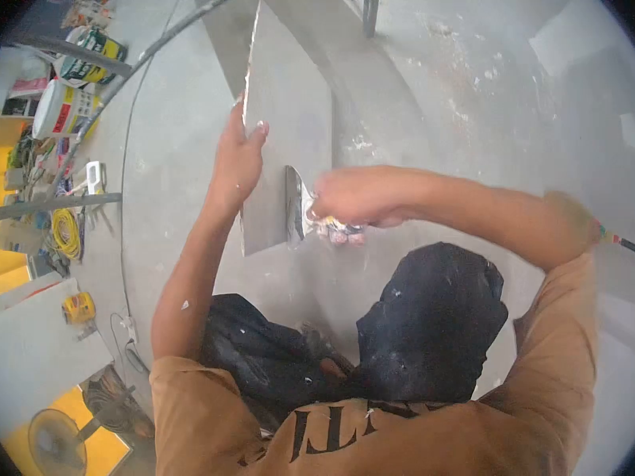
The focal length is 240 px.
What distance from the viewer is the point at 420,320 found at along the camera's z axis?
0.223 m

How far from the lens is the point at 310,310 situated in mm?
748

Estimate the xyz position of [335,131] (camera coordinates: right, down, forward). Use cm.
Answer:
(5.1, -31.1, 66.1)

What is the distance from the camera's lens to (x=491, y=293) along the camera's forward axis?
22.8 cm

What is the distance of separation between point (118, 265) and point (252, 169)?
1.009 m

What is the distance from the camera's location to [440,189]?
0.189 metres

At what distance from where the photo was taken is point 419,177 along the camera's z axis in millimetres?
190

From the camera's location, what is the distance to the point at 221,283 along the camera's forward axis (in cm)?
80.7

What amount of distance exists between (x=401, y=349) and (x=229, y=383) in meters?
0.274

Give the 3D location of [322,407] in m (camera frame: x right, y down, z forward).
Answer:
(0.008, 0.238, 0.283)

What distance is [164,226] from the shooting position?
777 millimetres

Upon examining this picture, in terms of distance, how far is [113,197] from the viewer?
77.6cm

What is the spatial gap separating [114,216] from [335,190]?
1065mm

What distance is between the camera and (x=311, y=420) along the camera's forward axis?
0.261 m

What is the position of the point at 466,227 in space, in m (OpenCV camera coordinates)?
(0.149, -0.012, 0.212)
